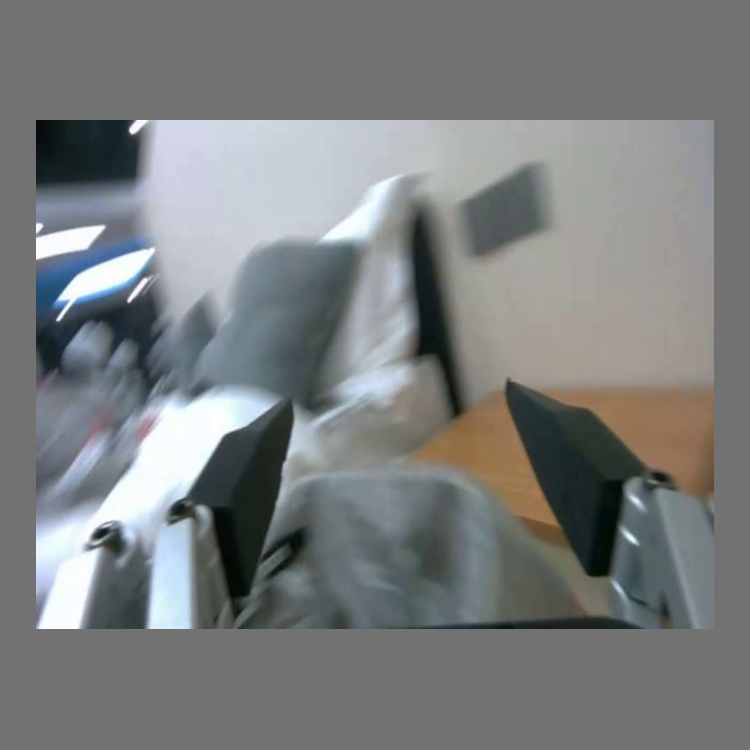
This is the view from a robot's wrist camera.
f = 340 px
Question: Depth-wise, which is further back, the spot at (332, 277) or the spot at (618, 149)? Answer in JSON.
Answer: {"estimate": "spot at (332, 277)"}

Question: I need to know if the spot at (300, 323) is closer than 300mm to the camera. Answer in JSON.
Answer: {"estimate": false}

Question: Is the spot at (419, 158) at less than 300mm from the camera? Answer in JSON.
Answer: {"estimate": false}

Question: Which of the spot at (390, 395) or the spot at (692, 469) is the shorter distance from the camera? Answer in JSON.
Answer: {"estimate": "spot at (692, 469)"}

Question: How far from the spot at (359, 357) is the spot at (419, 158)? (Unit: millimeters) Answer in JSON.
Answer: {"estimate_mm": 363}

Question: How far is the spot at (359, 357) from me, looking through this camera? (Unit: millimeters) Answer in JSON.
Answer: {"estimate_mm": 751}

